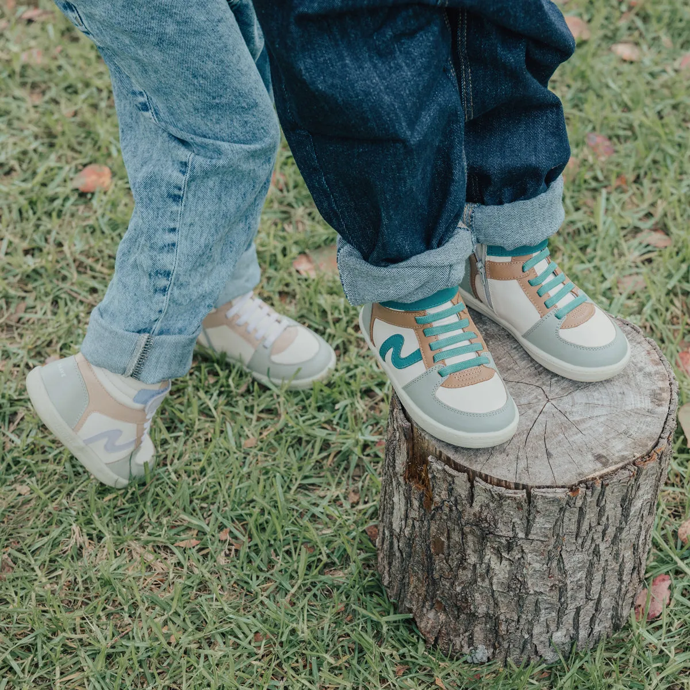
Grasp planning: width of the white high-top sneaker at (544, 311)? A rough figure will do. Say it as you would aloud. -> six centimetres
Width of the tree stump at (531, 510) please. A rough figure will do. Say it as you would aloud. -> twenty-four centimetres
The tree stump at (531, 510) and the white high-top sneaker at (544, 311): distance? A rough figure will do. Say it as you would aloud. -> sixteen centimetres
